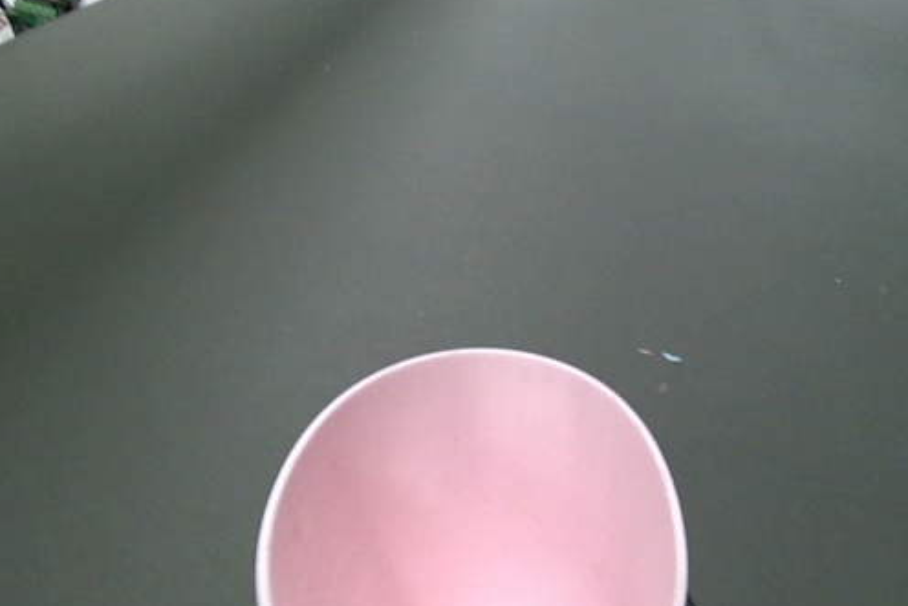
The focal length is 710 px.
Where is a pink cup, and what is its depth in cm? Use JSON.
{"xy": [473, 559], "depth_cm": 15.0}
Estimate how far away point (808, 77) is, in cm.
56.6
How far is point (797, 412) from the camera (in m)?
0.261
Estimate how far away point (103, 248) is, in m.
0.302
